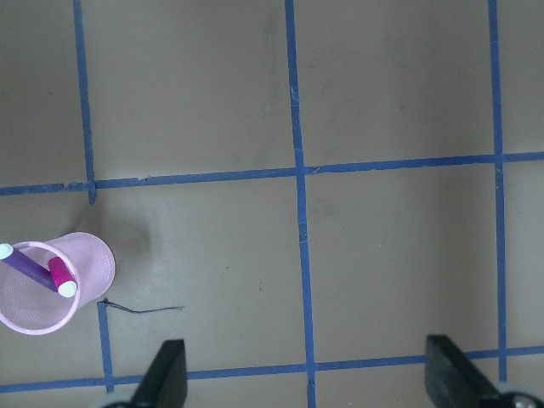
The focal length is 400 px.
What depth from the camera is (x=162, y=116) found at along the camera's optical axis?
46.1cm

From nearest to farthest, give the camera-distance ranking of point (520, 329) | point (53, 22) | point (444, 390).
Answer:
point (444, 390) → point (53, 22) → point (520, 329)

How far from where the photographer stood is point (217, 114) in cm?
46.2

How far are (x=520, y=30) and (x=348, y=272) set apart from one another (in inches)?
13.80

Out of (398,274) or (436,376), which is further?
(398,274)

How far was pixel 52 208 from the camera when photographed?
466 mm

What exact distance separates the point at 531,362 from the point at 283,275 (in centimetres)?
32.9

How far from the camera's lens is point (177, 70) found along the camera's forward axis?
18.02 inches

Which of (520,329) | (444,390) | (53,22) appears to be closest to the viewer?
(444,390)

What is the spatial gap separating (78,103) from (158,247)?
0.629ft

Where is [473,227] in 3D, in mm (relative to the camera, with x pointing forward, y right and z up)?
(476, 241, -28)

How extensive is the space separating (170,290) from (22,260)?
6.66 inches

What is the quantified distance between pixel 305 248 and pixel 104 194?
0.246 meters

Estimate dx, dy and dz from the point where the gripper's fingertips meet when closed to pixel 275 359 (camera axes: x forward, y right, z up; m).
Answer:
(0.323, -0.009, -0.133)

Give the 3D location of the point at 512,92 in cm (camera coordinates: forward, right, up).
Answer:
(46.6, 28.3, 13.2)

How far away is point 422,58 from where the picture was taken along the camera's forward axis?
462 mm

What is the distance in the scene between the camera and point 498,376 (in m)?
0.489

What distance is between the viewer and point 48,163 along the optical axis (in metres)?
0.462

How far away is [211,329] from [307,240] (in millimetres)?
158

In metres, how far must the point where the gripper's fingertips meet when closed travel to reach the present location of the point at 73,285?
0.285

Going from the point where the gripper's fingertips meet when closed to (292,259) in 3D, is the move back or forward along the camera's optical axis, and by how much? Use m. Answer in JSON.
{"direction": "forward", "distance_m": 0.315}

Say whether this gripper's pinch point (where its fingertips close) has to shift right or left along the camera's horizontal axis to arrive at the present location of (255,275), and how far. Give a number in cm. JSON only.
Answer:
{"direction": "left", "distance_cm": 3.4}

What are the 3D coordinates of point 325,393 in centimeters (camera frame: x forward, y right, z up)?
(48.7, 6.4, -23.4)

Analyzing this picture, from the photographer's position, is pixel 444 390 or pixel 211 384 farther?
pixel 211 384

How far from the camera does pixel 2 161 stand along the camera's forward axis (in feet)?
1.513

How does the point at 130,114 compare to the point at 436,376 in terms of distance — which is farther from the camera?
the point at 130,114

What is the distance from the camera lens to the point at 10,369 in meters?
0.479
